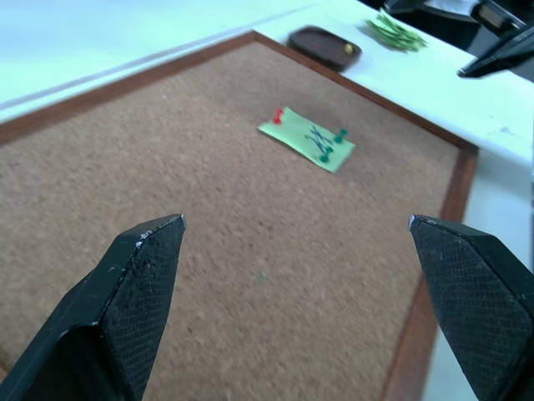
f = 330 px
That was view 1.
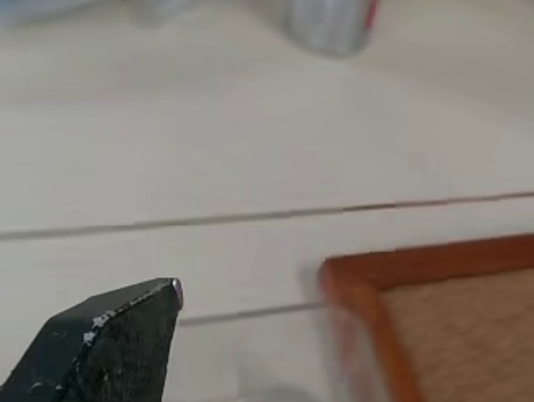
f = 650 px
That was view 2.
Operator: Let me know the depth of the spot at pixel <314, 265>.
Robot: 25.8 centimeters
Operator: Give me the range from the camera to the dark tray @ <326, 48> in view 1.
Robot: 40.8 centimeters
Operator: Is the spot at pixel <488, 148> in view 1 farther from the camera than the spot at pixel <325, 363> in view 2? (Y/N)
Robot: Y
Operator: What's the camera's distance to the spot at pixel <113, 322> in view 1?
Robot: 6.1 centimeters
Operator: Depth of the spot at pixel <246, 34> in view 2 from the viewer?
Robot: 34.5 centimeters
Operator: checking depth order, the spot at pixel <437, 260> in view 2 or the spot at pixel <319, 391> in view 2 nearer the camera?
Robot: the spot at pixel <319, 391> in view 2
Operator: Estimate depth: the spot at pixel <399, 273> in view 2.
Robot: 25.0 centimeters
